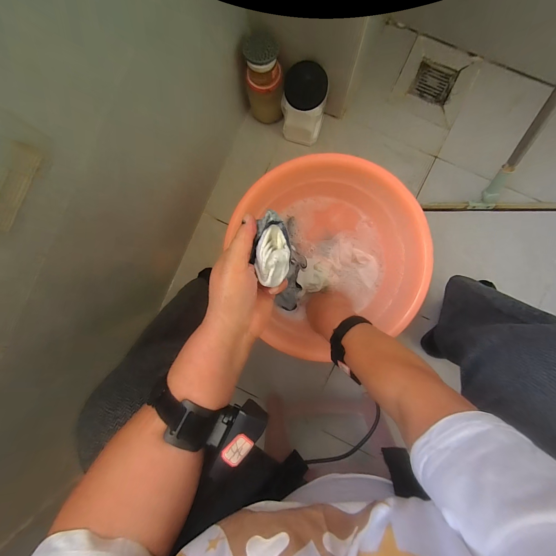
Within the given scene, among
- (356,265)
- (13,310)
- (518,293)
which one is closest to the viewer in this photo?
(13,310)

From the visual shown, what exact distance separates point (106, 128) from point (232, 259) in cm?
28.6

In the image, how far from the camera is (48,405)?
47.4 cm

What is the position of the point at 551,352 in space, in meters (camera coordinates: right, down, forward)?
(0.290, 0.079, 0.278)

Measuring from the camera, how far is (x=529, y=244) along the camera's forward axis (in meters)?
0.68

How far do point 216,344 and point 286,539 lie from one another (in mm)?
148

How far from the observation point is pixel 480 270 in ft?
2.28

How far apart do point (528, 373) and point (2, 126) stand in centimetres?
60.0

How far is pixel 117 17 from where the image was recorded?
31.5 cm

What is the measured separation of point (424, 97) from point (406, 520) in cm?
89.6

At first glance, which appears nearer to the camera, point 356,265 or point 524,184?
point 356,265

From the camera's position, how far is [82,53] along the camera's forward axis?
0.961 ft

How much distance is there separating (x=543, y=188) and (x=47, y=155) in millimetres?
1052

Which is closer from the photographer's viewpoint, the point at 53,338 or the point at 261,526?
the point at 261,526

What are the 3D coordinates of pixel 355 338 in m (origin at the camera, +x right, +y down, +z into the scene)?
(0.108, 0.084, 0.363)

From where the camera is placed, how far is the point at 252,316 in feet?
0.83

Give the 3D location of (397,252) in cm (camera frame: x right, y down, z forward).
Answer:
(24.0, -5.1, 52.9)

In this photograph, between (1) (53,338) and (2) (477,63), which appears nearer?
(1) (53,338)

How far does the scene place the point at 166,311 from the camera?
0.46 meters

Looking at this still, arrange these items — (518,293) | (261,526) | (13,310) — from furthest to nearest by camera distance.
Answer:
(518,293) → (13,310) → (261,526)

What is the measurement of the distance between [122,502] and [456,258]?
0.81 metres

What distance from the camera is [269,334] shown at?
497mm

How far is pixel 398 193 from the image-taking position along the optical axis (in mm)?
473
